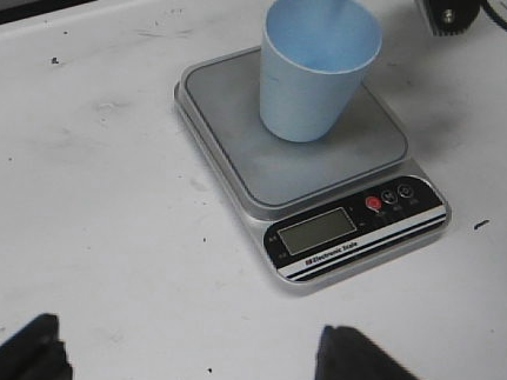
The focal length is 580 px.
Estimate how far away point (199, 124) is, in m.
0.434
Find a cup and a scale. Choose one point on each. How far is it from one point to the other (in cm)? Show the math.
Cup: at (322, 39), depth ≈ 40.0 cm
Scale: at (333, 206), depth ≈ 41.6 cm
Offset across the image ≈ 11.5 cm
Depth offset = 41.6 - 40.0 = 1.6 cm
Straight-line distance = √(offset across the image² + depth offset²) = √(11.5² + 1.6²) = 11.6 cm
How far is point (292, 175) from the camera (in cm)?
41.0
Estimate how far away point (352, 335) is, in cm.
10.7
